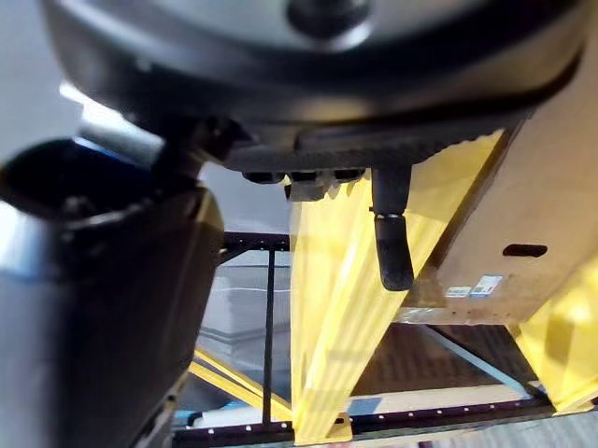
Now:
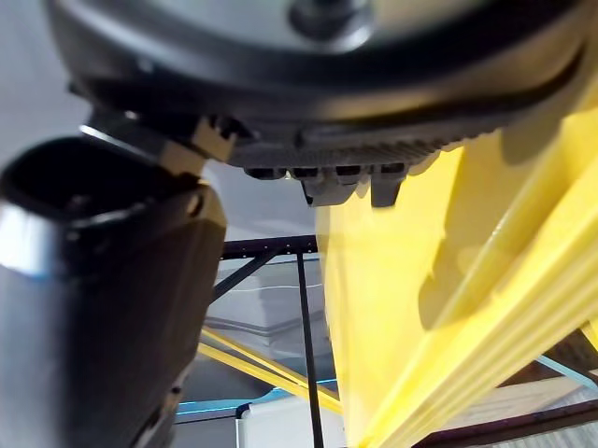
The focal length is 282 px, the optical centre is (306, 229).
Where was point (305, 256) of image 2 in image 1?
[276, 255]
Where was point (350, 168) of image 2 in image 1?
on the gripper
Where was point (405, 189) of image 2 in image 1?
hidden
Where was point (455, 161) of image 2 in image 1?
hidden
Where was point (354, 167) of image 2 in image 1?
on the gripper
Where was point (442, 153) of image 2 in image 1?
hidden
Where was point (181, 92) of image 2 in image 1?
on the gripper
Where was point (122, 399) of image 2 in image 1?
on the gripper
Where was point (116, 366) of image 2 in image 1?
on the gripper
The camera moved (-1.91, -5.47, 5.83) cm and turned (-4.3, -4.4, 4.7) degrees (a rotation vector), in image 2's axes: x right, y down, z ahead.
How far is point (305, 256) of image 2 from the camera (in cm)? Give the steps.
Same point in image 1: (276, 255)
Lens distortion: small
Without the rotation = (276, 255) rotated by (4.3, 4.4, -4.7) degrees = (299, 235)
Shift in y = 235 - 256 = -21 px
Pixels from centre = 235 - 229 = 6 px
Depth = (focal length * move down - pixels from centre * move ahead) / shift = (282 * (-5.47) - 6 * 5.83) / (-21) = (-1542.54 - 34.98) / (-21) = -1577.52 / (-21) = 75.1 cm
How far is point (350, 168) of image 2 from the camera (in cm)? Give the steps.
Same point in image 1: it moves with the camera, so can't triangulate
Estimated depth: about 8.7 cm
